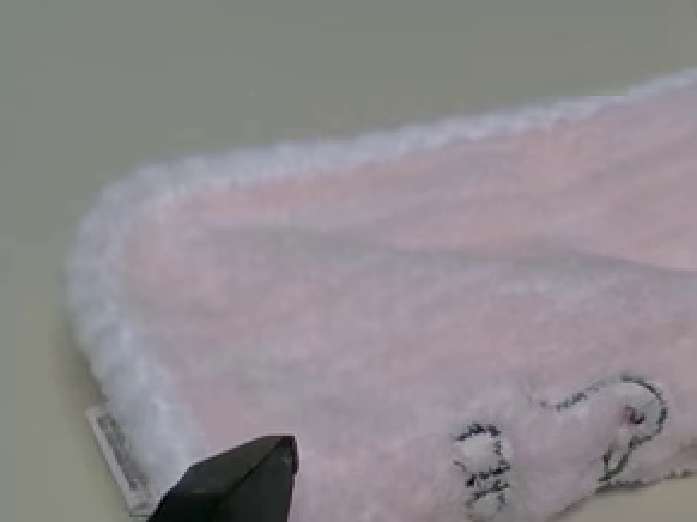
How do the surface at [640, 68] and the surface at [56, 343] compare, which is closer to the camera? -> The surface at [56, 343] is nearer.
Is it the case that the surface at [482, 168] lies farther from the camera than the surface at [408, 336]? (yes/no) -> Yes
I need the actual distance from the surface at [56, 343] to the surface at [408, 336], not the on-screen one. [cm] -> Straight line: 7.0 cm.
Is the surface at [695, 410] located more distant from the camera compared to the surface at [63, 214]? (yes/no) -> No
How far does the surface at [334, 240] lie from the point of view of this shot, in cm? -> I'd estimate 19.5 cm.
